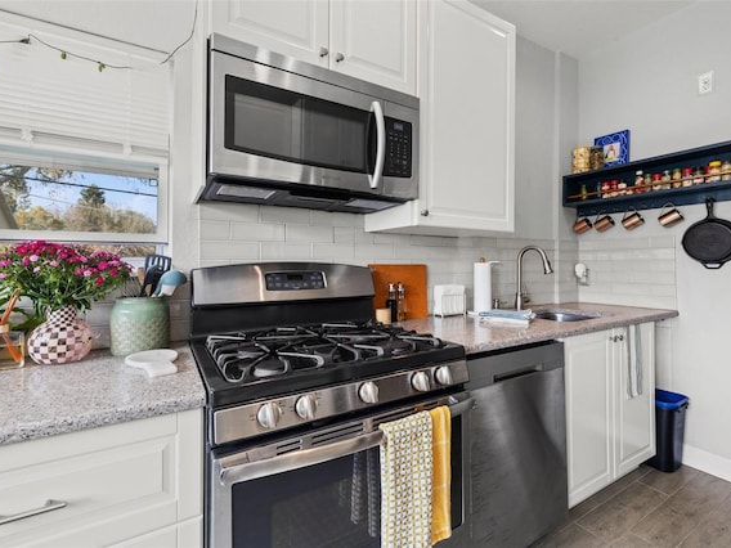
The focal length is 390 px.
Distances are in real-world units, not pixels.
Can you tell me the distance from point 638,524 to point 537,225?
1783 millimetres

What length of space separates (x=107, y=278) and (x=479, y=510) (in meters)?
1.48

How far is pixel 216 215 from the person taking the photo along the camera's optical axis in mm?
1611

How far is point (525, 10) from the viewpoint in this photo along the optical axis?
2382 millimetres

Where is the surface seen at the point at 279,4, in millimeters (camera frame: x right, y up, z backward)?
(-300, 952, -1392)

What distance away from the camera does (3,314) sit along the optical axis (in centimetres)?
122

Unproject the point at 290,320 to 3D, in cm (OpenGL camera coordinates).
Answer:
(-31, -19, -163)

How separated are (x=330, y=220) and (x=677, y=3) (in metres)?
2.54

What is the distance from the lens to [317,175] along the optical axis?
144 centimetres

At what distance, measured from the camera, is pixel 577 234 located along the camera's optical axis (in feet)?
9.61

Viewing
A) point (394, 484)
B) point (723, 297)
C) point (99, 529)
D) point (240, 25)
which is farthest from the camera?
point (723, 297)

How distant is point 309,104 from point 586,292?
8.18 feet

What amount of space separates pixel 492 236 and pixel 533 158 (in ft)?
2.51

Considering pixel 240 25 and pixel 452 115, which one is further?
pixel 452 115

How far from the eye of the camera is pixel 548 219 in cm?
279

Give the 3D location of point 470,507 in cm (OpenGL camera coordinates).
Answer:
(37, -81, -135)

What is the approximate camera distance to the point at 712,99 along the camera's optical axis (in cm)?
223

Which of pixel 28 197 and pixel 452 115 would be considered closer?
pixel 28 197

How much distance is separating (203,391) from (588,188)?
9.55 ft

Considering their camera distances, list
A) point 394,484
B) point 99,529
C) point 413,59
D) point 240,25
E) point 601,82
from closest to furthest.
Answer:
point 99,529 < point 394,484 < point 240,25 < point 413,59 < point 601,82

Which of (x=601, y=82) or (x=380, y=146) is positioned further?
(x=601, y=82)

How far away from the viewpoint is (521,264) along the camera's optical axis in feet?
8.67

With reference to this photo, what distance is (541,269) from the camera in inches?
108
